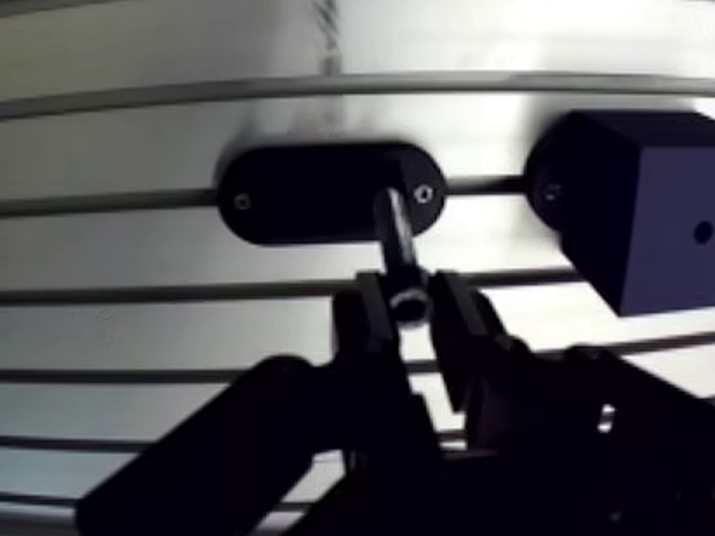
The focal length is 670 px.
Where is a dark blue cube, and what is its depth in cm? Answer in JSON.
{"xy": [661, 206], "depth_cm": 23.7}
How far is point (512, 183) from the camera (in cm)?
31.5
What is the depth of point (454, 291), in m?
0.16
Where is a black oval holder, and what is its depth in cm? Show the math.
Location: (322, 192)
Edge pixels: (214, 197), (447, 188)
Apparent size = sqrt((447 - 214)**2 + (197 - 188)**2) = 233 px
Physical size ~ 10.6 cm
Distance = focal length * physical size / apparent size = 670 * 10.6 / 233 = 30.5 cm
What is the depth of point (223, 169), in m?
0.31
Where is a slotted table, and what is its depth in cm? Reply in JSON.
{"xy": [44, 110], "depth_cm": 30.4}
